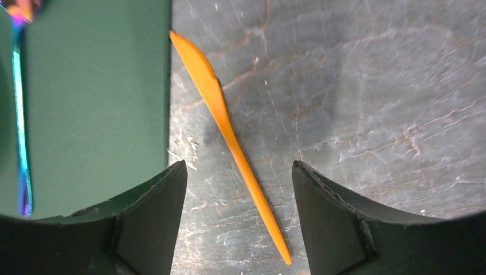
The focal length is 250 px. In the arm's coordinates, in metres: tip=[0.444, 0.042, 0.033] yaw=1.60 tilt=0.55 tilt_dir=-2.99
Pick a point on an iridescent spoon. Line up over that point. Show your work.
Iridescent spoon: pixel (22, 18)
Spot straight below the gripper: (241, 151)
Offset right in the picture ≈ -0.131 m
Offset up in the picture ≈ 0.084 m
Picture right, in the arm's axes = (cos(yaw), sin(yaw)) = (cos(1.60), sin(1.60)) = (-0.029, 1.000)
Picture up, in the arm's axes = (-sin(yaw), cos(yaw)) = (-1.000, -0.029)
Move = offset right * picture right + offset up * picture up = -0.131 * (-0.029, 1.000) + 0.084 * (-1.000, -0.029) = (-0.080, -0.133) m
Target = tip + move = (0.444, 0.042) + (-0.080, -0.133) = (0.364, -0.091) m
Distance to move = sqrt((-0.080)^2 + (-0.133)^2) = 0.155 m
Lined up before moving (within 0.02 m)? 0.155 >= 0.02, so no
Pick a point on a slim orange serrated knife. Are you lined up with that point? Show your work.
Slim orange serrated knife: pixel (195, 60)
Spot straight below the gripper: (241, 151)
Offset right in the picture ≈ -0.028 m
Offset up in the picture ≈ 0.060 m
Picture right, in the arm's axes = (cos(yaw), sin(yaw)) = (cos(1.60), sin(1.60)) = (-0.029, 1.000)
Picture up, in the arm's axes = (-sin(yaw), cos(yaw)) = (-1.000, -0.029)
Move = offset right * picture right + offset up * picture up = -0.028 * (-0.029, 1.000) + 0.060 * (-1.000, -0.029) = (-0.059, -0.030) m
Target = tip + move = (0.444, 0.042) + (-0.059, -0.030) = (0.385, 0.012) m
Distance to move = sqrt((-0.059)^2 + (-0.030)^2) = 0.066 m
Lined up (within 0.02 m)? 0.066 >= 0.02, so no
